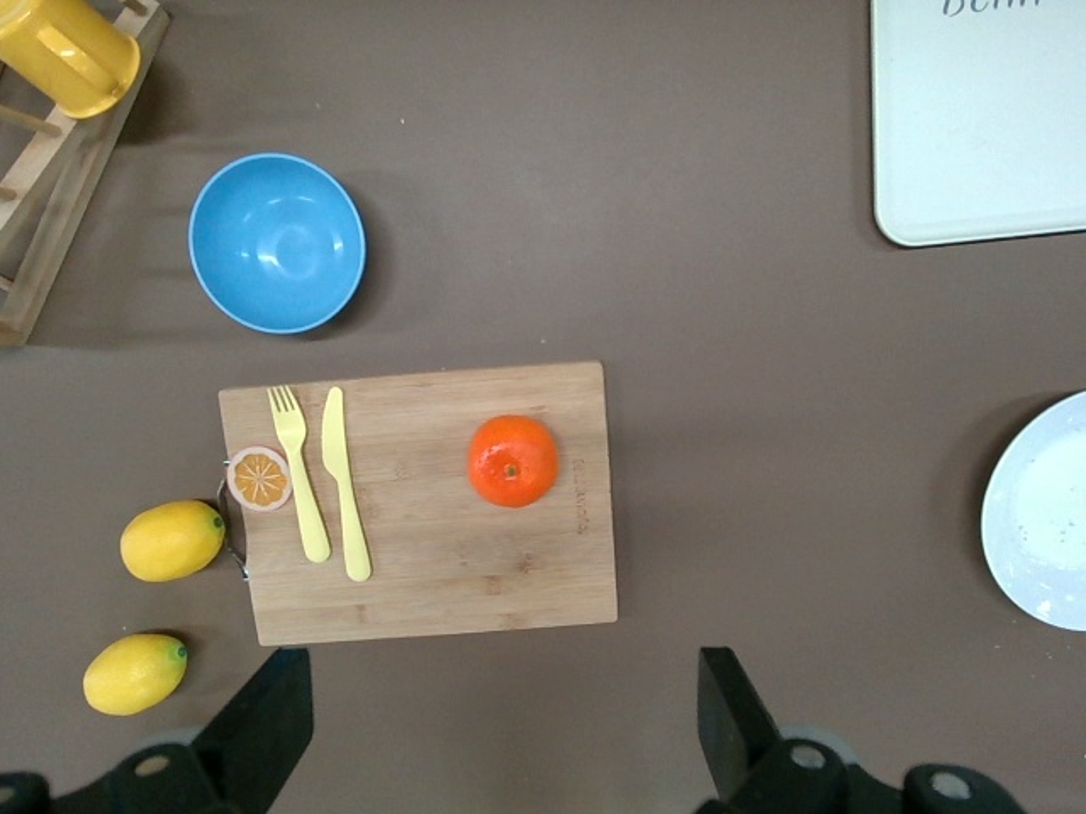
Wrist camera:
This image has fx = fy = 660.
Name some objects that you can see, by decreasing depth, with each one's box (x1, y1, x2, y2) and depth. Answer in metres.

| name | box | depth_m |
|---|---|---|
| white plate | [981, 392, 1086, 631] | 0.590 |
| wooden cutting board | [219, 363, 618, 644] | 0.587 |
| orange slice | [226, 446, 292, 512] | 0.569 |
| yellow lemon | [83, 633, 187, 716] | 0.563 |
| yellow knife | [322, 387, 372, 582] | 0.563 |
| yellow fork | [268, 385, 331, 563] | 0.559 |
| yellow lemon | [120, 500, 226, 582] | 0.543 |
| blue bowl | [188, 153, 367, 334] | 0.539 |
| white tray | [870, 0, 1086, 246] | 0.536 |
| wooden rack | [0, 0, 170, 346] | 0.528 |
| orange tangerine | [468, 415, 558, 507] | 0.513 |
| yellow mug | [0, 0, 141, 119] | 0.427 |

